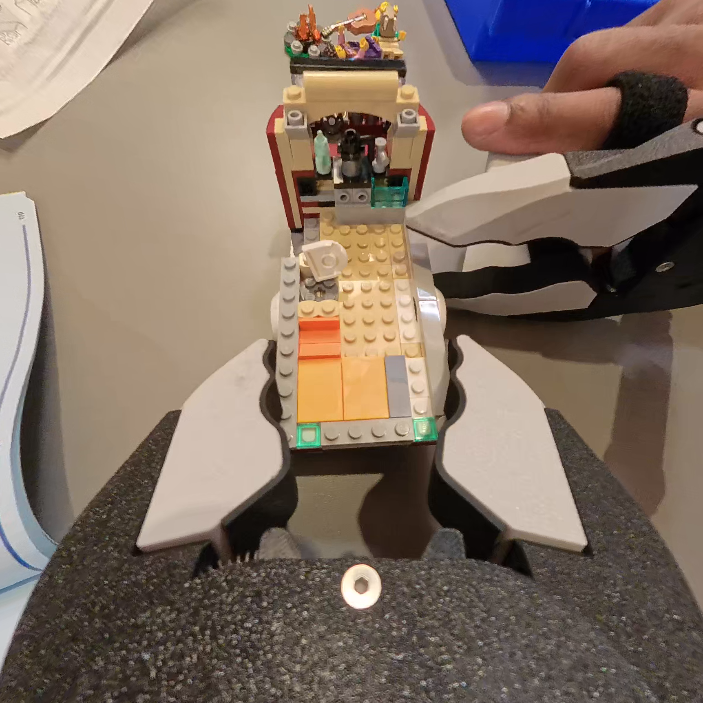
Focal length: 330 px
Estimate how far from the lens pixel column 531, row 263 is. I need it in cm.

15.9

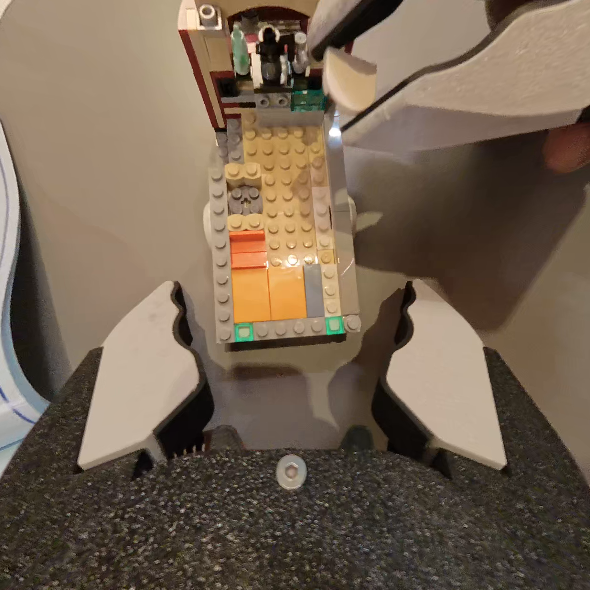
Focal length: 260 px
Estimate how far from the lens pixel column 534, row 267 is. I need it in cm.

15.1

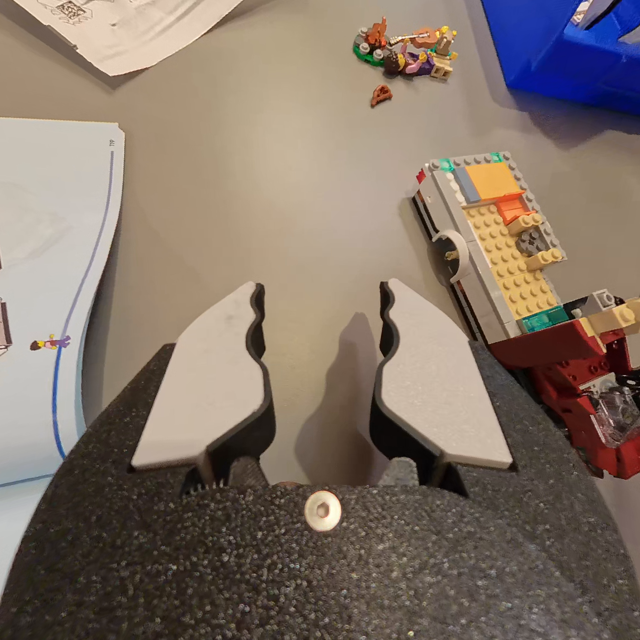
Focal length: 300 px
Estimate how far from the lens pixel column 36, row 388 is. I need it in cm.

10.0

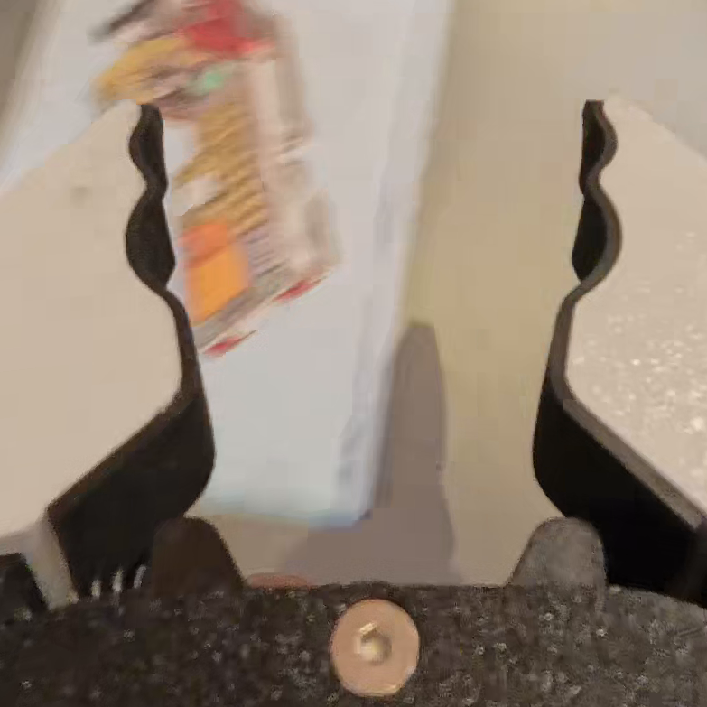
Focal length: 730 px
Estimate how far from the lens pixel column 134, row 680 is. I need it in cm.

5.7

